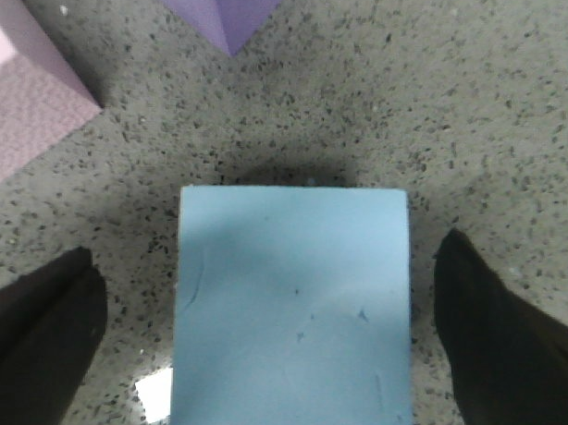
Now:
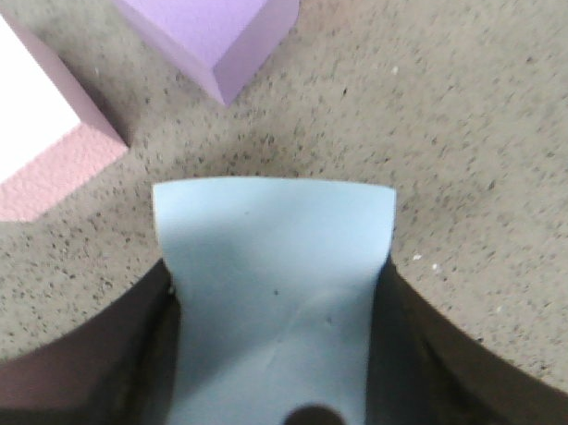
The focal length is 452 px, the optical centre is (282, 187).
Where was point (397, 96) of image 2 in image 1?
[457, 45]
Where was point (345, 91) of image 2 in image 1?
[388, 38]
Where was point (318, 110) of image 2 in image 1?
[353, 62]
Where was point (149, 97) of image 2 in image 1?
[130, 44]
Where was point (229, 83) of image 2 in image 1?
[235, 14]
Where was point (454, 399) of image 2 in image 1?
on the gripper
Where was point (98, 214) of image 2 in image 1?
[59, 195]
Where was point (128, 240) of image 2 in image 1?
[97, 229]
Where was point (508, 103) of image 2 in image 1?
out of view
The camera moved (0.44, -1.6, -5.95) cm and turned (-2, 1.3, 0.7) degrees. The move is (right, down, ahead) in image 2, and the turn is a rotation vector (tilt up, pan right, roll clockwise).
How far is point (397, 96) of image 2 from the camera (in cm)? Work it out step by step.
Same point in image 1: (457, 45)
Lens distortion: small
Without the rotation = (457, 45) rotated by (2, -1.3, -0.7) degrees = (445, 27)
Shift in y = 27 - 96 = -69 px
Pixels from centre = 27 - 187 = -160 px
Depth = (focal length · move down - pixels from centre · move ahead) / shift = (452 · (-1.6) - (-160) · (-5.95)) / (-69) = (-723.2 - 952) / (-69) = -1675.2 / (-69) = 24.3 cm
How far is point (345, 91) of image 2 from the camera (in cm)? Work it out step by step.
Same point in image 1: (388, 38)
Lens distortion: small
Without the rotation = (388, 38) rotated by (2, -1.3, -0.7) degrees = (377, 20)
Shift in y = 20 - 91 = -71 px
Pixels from centre = 20 - 187 = -167 px
Depth = (focal length · move down - pixels from centre · move ahead) / shift = (452 · (-1.6) - (-167) · (-5.95)) / (-71) = (-723.2 - 993.65) / (-71) = -1716.85 / (-71) = 24.2 cm
